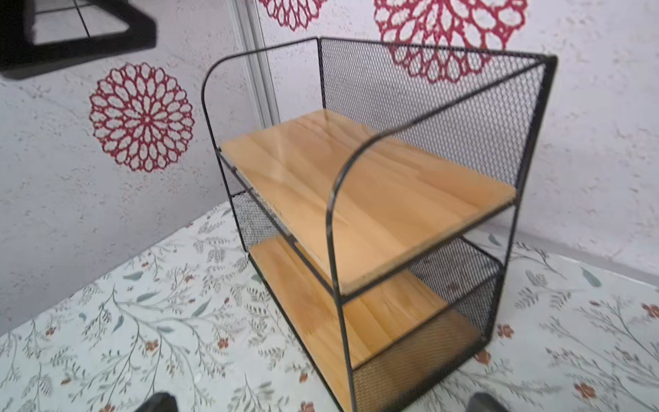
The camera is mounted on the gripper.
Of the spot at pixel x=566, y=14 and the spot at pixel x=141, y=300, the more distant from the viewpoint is the spot at pixel x=141, y=300.
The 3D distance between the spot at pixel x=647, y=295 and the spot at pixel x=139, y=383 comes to 555 mm.
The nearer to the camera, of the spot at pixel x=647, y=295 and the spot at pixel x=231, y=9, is the spot at pixel x=647, y=295.
